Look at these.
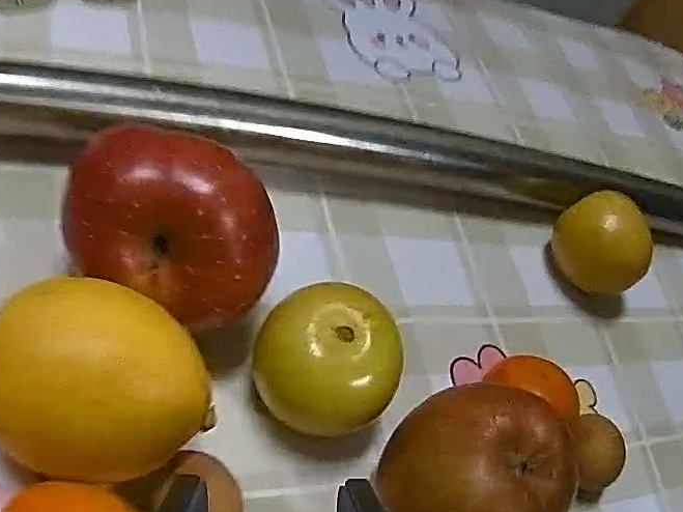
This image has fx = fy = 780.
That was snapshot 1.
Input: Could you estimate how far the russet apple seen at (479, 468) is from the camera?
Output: It's 20.5 centimetres away.
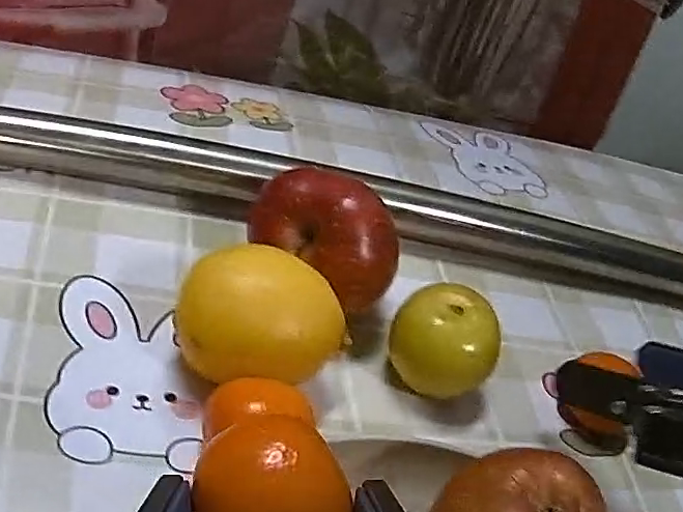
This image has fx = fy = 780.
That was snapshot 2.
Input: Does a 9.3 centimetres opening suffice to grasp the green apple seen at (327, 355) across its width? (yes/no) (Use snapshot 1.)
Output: Yes.
